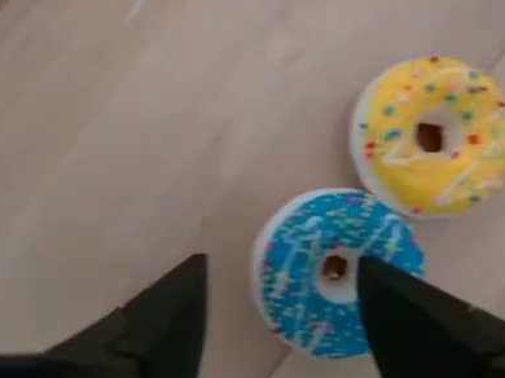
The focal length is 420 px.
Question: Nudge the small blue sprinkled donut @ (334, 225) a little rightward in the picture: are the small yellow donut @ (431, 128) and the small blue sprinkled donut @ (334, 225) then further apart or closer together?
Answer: closer together

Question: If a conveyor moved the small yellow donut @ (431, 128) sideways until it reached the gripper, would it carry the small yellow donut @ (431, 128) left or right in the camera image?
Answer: left

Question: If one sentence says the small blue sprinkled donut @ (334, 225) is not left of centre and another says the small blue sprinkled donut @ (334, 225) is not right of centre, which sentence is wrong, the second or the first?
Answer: the second

